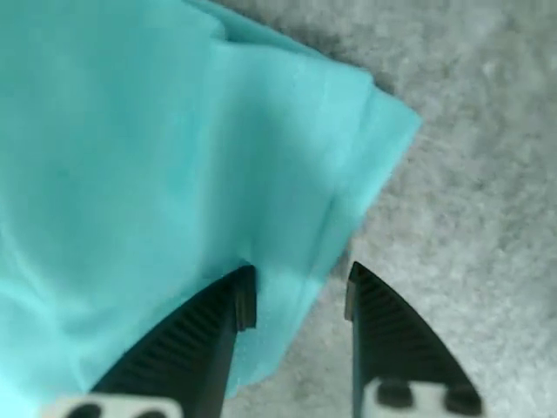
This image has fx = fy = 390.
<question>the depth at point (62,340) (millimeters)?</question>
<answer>Somewhere near 117mm.</answer>
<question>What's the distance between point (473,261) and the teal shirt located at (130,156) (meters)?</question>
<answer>Best guess: 0.110m.</answer>
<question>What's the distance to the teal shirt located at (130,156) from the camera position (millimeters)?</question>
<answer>It's about 95mm away.</answer>
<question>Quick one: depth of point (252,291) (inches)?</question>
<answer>4.6in from the camera.</answer>
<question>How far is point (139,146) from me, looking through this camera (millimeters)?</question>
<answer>The camera is 94mm from point (139,146).</answer>
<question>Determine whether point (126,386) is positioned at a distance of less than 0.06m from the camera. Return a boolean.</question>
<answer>false</answer>
